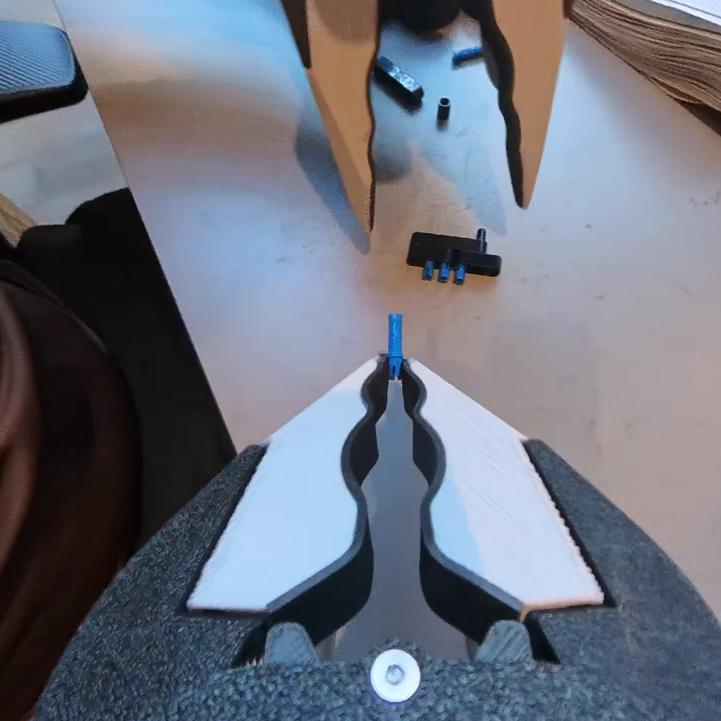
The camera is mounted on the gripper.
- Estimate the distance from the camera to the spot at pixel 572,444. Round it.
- 18 centimeters
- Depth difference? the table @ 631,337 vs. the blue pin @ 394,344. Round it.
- 5 centimeters
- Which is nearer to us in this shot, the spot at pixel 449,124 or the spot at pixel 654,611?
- The spot at pixel 654,611
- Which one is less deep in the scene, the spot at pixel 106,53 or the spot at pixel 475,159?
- The spot at pixel 475,159
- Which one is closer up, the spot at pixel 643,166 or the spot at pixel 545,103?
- The spot at pixel 545,103
